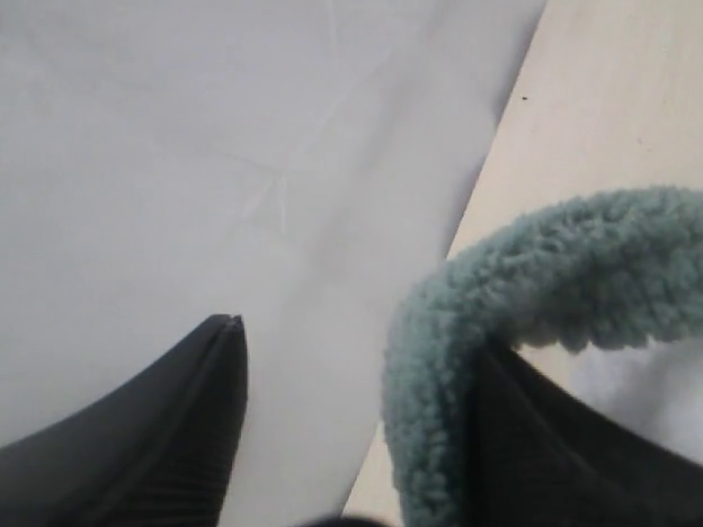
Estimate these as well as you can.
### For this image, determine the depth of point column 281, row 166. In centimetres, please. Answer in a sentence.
By my estimate, point column 281, row 166 is 43.0 centimetres from the camera.

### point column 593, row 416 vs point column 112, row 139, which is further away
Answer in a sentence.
Between point column 593, row 416 and point column 112, row 139, the object deeper in the scene is point column 112, row 139.

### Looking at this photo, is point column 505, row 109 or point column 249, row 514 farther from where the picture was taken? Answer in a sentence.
Of the pair point column 505, row 109 and point column 249, row 514, the one farther out is point column 505, row 109.

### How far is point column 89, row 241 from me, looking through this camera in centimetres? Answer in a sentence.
In camera coordinates, point column 89, row 241 has a depth of 35.3 centimetres.

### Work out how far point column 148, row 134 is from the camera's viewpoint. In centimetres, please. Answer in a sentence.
The camera sees point column 148, row 134 at a depth of 37.3 centimetres.

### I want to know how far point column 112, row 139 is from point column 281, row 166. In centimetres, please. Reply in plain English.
Straight-line distance, point column 112, row 139 to point column 281, row 166: 12.3 centimetres.

